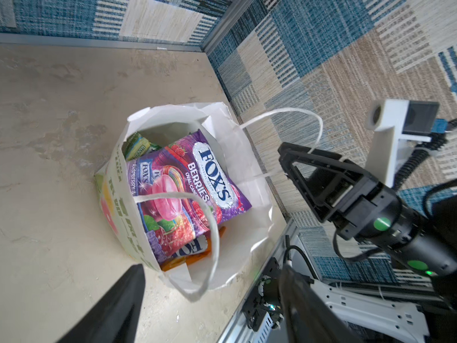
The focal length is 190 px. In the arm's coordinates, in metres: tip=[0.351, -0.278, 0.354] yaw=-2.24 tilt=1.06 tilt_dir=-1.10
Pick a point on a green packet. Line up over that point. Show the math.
Green packet: pixel (136, 145)
Where the gripper would land: (91, 269)
Gap right in the image ~ 0.000 m
Gap up in the image ~ 0.157 m
Image right, in the arm's axes = (cos(yaw), sin(yaw)) = (cos(-2.24), sin(-2.24)) = (-0.620, -0.784)
Image up, in the arm's axes = (-sin(yaw), cos(yaw)) = (0.784, -0.620)
Move = gap right * image right + gap up * image up = 0.000 * (-0.620, -0.784) + 0.157 * (0.784, -0.620) = (0.123, -0.097) m
Target = tip + move = (0.351, -0.278) + (0.123, -0.097) = (0.474, -0.375) m
Distance to move = sqrt(0.123**2 + (-0.097)**2) = 0.157 m
Lined up to begin with (within 0.02 m)? 0.157 >= 0.02, so no
